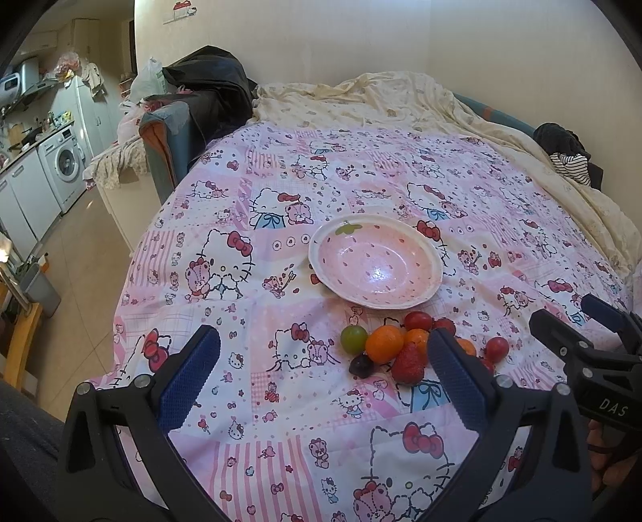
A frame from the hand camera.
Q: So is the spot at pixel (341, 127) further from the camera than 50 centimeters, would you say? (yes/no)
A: yes
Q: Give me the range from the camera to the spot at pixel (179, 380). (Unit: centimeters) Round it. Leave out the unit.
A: 7
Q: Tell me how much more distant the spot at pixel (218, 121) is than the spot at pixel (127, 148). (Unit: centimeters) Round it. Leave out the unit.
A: 34
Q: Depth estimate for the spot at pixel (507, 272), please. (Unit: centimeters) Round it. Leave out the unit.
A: 36
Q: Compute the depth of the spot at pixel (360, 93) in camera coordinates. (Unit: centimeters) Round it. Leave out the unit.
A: 123
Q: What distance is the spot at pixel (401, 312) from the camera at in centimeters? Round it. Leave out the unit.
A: 30
